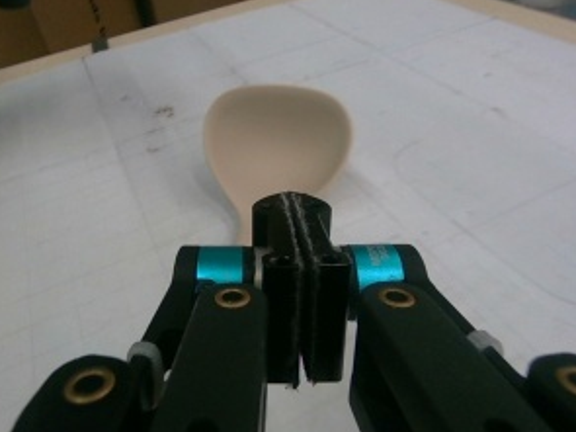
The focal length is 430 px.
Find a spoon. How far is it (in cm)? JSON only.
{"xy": [276, 126], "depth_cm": 24.5}
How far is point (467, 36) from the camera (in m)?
0.393
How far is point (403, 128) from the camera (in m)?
0.298
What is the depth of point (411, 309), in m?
0.063
